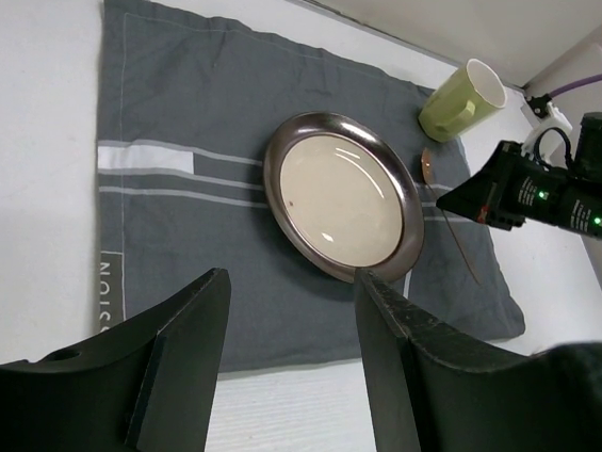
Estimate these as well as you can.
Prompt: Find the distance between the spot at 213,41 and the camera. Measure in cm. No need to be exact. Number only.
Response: 50

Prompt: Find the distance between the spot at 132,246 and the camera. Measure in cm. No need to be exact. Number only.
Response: 36

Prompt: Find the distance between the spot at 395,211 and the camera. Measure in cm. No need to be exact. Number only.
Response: 53

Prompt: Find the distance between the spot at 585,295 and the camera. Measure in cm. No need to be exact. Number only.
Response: 71

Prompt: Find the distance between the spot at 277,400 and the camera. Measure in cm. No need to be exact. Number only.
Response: 38

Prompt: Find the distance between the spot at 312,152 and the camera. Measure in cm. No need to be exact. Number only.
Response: 50

